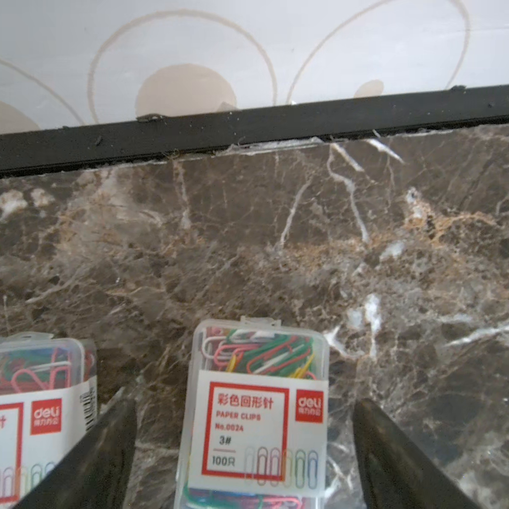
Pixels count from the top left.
> I want to know the distance between the gripper fingertips and the label at pixel (261,418). [inches]
Approx. 0.3 inches.
